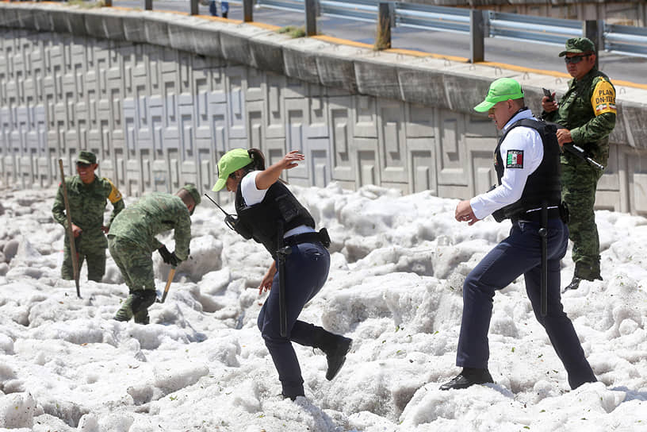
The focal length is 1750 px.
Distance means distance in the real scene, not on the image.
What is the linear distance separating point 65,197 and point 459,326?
6000 mm

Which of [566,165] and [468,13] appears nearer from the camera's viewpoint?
[566,165]

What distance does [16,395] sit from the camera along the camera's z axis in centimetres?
884

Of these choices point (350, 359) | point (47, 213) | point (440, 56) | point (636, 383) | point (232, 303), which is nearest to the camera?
point (636, 383)

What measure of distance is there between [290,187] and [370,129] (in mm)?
1346

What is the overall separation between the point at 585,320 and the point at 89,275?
7774 mm

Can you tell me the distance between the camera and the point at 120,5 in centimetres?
3122

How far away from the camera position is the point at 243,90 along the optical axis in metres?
24.2

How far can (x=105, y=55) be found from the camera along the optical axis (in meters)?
30.1

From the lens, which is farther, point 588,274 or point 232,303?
point 232,303

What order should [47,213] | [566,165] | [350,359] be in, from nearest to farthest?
[350,359]
[566,165]
[47,213]

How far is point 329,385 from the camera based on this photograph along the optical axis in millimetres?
9852

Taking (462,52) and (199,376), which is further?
(462,52)

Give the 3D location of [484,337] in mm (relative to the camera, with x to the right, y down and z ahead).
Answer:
(789, 594, 8617)

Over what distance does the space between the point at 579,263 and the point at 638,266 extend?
650mm

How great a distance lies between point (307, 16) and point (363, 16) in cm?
154

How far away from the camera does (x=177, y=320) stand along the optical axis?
46.9ft

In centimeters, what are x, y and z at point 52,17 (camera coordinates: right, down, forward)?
(-503, -367, 3253)

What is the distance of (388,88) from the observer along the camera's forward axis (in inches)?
774

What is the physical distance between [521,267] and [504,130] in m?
0.68

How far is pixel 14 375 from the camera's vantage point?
33.1 ft

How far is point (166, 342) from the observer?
501 inches

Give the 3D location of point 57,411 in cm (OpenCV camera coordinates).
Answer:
(-143, 105, 942)
